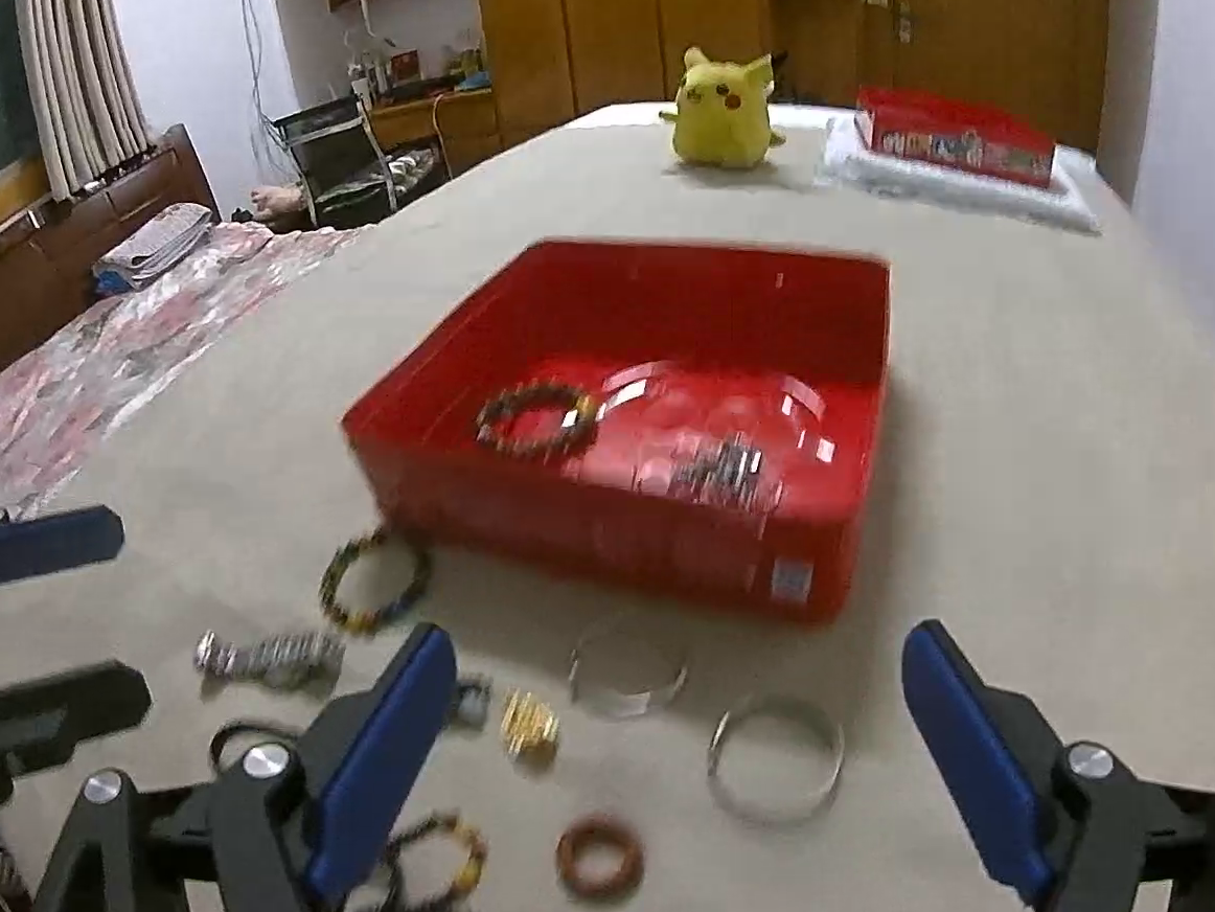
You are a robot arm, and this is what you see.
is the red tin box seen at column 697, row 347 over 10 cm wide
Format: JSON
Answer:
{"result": true}
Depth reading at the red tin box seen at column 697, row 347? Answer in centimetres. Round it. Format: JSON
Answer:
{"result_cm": 43}
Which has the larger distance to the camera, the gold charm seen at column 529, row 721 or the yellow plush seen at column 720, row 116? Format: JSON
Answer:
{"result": "yellow plush"}
